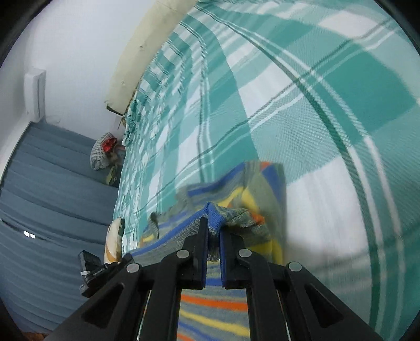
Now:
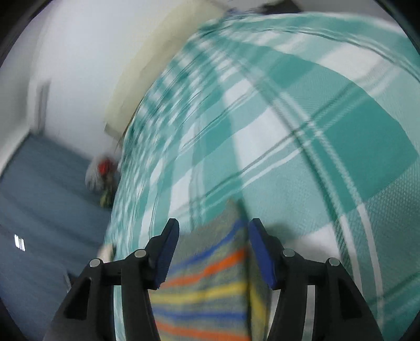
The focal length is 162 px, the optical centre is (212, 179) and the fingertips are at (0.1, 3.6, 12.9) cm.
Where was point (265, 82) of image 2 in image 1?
[267, 43]
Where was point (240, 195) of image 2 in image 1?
[248, 138]
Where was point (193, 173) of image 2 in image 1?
[200, 130]
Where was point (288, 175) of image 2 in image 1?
[294, 116]
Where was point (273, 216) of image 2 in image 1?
[281, 153]
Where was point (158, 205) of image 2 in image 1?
[166, 167]
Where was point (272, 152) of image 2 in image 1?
[278, 98]
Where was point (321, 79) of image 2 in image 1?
[320, 37]
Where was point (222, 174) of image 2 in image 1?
[230, 124]
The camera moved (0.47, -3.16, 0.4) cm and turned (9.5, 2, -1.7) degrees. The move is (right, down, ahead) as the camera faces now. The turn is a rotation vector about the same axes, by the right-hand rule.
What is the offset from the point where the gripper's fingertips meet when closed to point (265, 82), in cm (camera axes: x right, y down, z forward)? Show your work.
In image 1: (267, 43)
Lens distortion: too large to triangulate
Estimated depth ≈ 22.9 cm
Right of the camera ≈ 8.9 cm
Down from the camera ≈ -16.6 cm
From the fingertips = (right, down, depth) − fingertips = (8.9, -16.6, 22.9) − (0.1, 3.6, 12.9) = (8.8, -20.2, 10.0) cm
Would closing now pinch that exact spot? no
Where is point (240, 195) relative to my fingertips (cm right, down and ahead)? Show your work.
In image 1: (248, 138)
Lens distortion: small
Without the rotation = (248, 138) rotated by (-9.5, -2, 1.7) degrees = (242, 167)
Shift in y = 167 − 195 = -28 px
Pixels from centre = 167 − 179 = -12 px
Depth = (focal length × move down − pixels from centre × move ahead) / shift = (162 × (-3.16) − (-12) × 0.4) / (-28) = (-511.92 − (-4.8)) / (-28) = -507.12 / (-28) = 18.1 cm
Right of the camera = (x − centre x) × depth / focal length = (240 − 212) × 18.1 / 162 = 3.1 cm
Down from the camera = (y − centre y) × depth / focal length = (195 − 179) × 18.1 / 162 = 1.8 cm
From the fingertips = (right, down, depth) − fingertips = (3.1, 1.8, 18.1) − (0.1, 3.6, 12.9) = (3.0, -1.8, 5.2) cm
Would closing now pinch that exact spot? no
